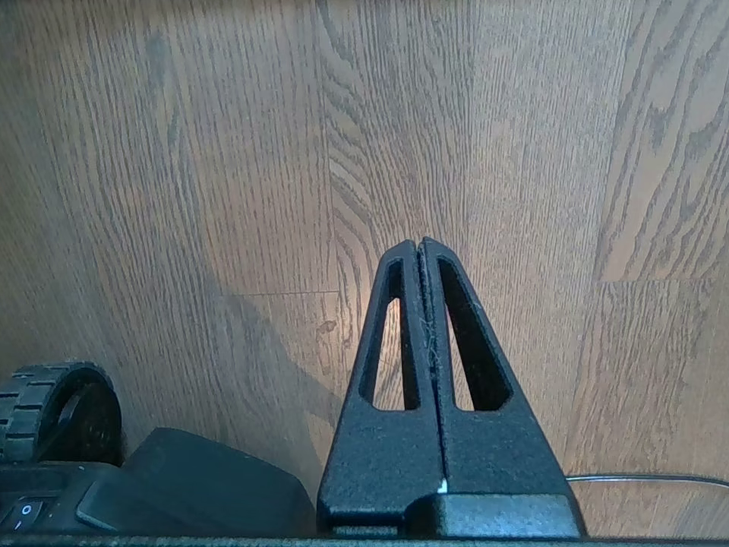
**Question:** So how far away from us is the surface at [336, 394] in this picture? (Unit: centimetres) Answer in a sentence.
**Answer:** The surface at [336, 394] lies at roughly 53.5 centimetres from the camera.

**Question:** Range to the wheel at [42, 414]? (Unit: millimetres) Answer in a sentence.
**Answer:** Measured from the camera, the wheel at [42, 414] is 428 millimetres away.

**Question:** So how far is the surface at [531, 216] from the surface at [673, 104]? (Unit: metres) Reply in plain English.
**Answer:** Straight-line distance, the surface at [531, 216] to the surface at [673, 104]: 0.147 metres.

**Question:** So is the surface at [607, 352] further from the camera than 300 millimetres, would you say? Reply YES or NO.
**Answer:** YES

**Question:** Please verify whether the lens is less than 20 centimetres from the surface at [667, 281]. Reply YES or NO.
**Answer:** NO

